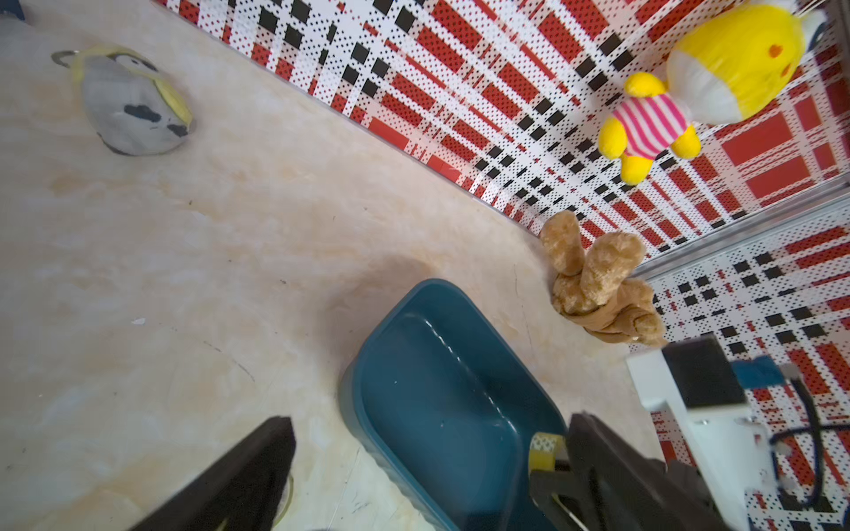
**Question:** what is distance of the yellow plush toy near 736,55 to the camera
A: 66 mm B: 301 mm C: 141 mm D: 640 mm
**Answer:** B: 301 mm

**Question:** I'd like to know the vertical offset, gripper frame, from my fingers' line to the yellow plush toy near 736,55.
A: up: 127 mm B: down: 127 mm
**Answer:** A: up: 127 mm

**Question:** left or right to line up w/ the yellow plush toy near 736,55?
A: right B: left
**Answer:** A: right

